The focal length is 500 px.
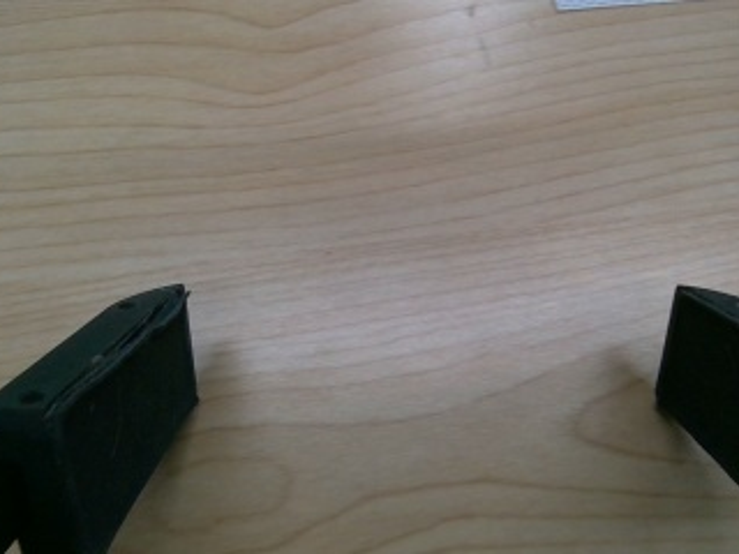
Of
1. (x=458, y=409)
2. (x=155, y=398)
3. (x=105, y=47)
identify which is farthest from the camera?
(x=105, y=47)

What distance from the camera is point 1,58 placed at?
138mm

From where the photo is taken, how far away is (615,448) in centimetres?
9.2

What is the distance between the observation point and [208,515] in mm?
90

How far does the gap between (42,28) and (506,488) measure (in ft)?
0.550

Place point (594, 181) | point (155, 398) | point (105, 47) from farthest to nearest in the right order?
point (105, 47), point (594, 181), point (155, 398)

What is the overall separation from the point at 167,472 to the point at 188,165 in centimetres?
7.0

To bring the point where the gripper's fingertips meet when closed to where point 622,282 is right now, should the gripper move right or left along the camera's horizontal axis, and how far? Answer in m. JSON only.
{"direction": "right", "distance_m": 0.042}

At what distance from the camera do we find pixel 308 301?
0.349ft

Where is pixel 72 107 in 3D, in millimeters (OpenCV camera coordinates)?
(-76, -44, 130)

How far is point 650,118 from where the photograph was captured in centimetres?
12.4

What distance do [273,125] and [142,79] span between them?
0.040 meters

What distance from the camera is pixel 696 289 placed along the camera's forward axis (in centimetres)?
8.0

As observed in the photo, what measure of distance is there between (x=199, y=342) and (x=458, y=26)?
10.8 centimetres

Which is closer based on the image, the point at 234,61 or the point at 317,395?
the point at 317,395

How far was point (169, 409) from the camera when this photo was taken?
0.079m

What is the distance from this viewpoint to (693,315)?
0.077 m

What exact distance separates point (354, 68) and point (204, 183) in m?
0.050

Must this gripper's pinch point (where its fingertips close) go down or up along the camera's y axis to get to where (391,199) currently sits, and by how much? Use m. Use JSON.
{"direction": "up", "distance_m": 0.025}

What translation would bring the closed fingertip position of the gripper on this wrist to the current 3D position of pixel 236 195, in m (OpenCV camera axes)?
(-0.043, -0.027, 0.005)

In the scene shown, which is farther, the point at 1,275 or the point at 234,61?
the point at 234,61

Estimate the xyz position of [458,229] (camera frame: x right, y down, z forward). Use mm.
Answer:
(20, -11, 113)

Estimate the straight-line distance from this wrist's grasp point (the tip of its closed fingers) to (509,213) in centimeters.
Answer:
3.0

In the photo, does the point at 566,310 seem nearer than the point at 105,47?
Yes

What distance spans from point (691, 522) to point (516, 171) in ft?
0.259

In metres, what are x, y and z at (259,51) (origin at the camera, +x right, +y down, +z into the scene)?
(-0.030, -0.061, 0.137)

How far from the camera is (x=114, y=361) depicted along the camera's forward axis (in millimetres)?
67
